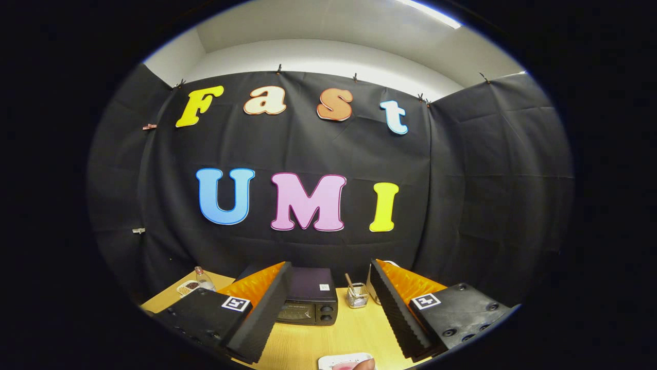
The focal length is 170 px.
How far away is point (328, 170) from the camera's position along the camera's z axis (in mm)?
831

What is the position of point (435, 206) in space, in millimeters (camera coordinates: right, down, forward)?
(671, 148, 903)

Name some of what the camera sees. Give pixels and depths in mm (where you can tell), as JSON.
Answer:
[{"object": "small wire-mesh cup", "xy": [358, 297]}, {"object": "white rounded plate", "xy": [333, 360]}, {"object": "dark boxy metal toaster oven", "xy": [309, 299], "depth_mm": 362}, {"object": "clear glass bottle", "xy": [204, 279]}, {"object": "pale wooden tabletop", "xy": [313, 341]}]

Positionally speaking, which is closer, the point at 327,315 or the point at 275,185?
the point at 327,315

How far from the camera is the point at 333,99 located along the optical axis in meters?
0.894

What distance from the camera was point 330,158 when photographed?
0.842 meters

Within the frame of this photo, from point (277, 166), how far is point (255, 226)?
35.1cm

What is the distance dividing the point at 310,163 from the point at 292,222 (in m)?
0.339

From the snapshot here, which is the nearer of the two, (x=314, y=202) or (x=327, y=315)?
(x=327, y=315)

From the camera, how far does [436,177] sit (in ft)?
3.087

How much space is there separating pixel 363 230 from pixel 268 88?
3.590 ft

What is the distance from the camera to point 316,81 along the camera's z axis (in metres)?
0.878

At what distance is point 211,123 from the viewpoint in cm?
73.1

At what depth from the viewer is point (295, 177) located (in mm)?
792

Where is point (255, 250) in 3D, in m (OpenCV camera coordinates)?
(-0.364, 0.365, 0.716)

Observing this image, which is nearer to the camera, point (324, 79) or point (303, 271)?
point (303, 271)

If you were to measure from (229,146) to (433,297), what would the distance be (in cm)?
94.1

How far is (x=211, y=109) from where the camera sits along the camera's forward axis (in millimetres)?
734
